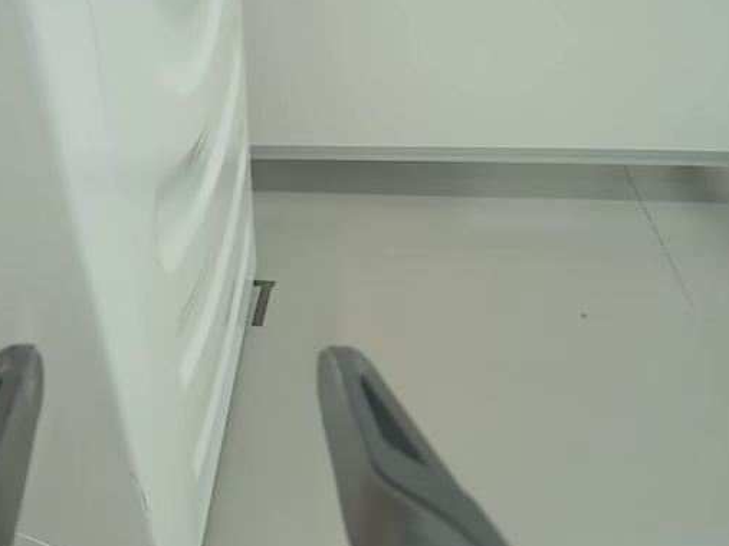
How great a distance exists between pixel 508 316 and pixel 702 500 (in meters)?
0.25

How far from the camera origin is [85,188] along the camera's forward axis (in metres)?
0.26

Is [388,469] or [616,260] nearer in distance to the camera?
[388,469]

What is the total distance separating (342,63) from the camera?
0.85 meters

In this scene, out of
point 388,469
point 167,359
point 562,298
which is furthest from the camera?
point 562,298

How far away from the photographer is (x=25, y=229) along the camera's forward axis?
248 millimetres

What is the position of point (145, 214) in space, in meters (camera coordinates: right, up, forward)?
(-0.108, 0.031, 0.341)

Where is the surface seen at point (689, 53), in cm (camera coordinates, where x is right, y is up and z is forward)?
(31.9, 22.2, 87.3)

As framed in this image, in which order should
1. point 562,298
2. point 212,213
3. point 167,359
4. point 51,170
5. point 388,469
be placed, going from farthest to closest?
point 562,298
point 212,213
point 167,359
point 51,170
point 388,469

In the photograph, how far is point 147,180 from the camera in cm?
34.5

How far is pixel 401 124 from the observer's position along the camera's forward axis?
2.952 ft

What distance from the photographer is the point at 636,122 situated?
91.3 cm

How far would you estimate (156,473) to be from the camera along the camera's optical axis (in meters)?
0.38

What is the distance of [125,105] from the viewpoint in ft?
1.00

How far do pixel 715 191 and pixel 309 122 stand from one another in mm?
500

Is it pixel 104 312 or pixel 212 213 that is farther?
pixel 212 213

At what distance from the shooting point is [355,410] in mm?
101

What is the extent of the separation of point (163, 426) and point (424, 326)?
42.8 centimetres

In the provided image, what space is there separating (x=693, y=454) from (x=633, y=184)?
1.479 ft

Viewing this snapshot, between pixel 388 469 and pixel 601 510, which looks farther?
pixel 601 510

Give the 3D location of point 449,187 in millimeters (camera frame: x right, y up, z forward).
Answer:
(98, 111, 1008)

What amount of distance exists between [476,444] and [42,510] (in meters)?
0.40

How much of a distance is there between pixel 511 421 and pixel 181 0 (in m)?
0.45
